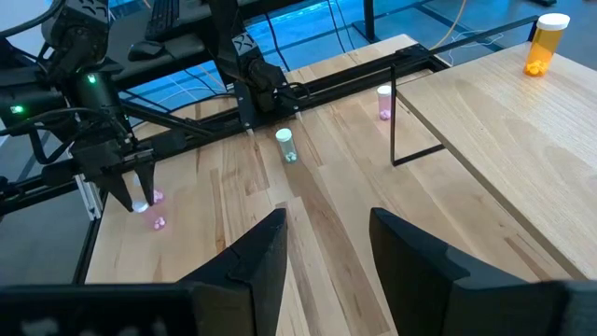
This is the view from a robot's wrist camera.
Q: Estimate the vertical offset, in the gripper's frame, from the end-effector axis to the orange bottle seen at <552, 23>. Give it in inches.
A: 3.5 inches up.
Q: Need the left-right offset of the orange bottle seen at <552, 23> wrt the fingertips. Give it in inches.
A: 9.7 inches right.
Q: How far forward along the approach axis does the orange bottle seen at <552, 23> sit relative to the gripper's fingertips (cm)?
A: About 24.8 centimeters.
